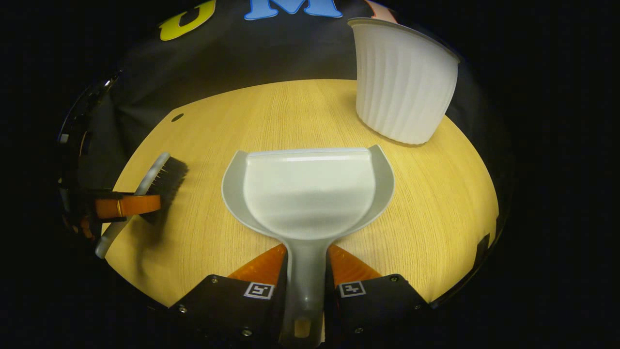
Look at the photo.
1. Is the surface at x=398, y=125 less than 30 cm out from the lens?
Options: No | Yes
Yes
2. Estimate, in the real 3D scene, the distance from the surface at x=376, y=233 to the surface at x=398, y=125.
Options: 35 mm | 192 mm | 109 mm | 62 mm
192 mm
